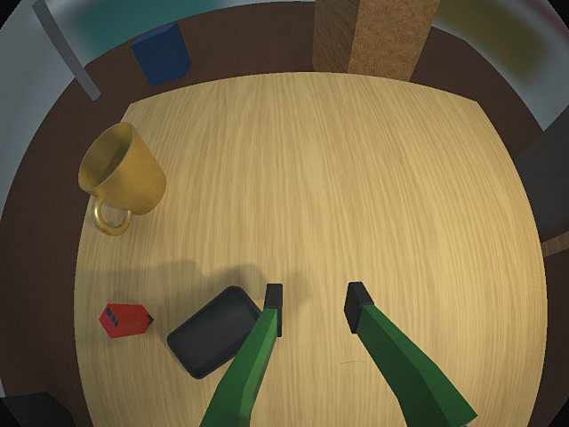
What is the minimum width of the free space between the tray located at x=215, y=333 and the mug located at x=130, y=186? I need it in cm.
Around 10.8 centimetres.
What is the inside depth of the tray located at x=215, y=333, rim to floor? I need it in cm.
Around 0.8 centimetres.
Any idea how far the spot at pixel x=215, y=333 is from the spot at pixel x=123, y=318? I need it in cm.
Around 8.4 centimetres.
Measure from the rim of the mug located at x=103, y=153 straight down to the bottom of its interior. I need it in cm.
Around 7.7 centimetres.
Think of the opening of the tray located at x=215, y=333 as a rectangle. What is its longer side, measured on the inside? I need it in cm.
Around 8.9 centimetres.
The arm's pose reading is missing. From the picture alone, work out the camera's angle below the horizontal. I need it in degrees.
Around 69 degrees.
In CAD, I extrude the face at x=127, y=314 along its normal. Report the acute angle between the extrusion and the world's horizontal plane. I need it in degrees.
Around 0 degrees.
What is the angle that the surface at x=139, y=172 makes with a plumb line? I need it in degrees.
Around 5 degrees.
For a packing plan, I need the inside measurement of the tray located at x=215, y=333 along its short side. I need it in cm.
Around 4.7 centimetres.
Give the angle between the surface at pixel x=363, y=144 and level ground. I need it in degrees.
Around 0 degrees.
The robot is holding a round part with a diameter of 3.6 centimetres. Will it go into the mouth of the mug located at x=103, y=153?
Yes.
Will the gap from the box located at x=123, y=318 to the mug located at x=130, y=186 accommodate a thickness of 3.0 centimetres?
Yes.
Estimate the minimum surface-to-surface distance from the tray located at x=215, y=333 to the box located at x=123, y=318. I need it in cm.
Around 2.6 centimetres.
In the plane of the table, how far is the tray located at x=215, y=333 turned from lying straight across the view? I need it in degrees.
Around 42 degrees.
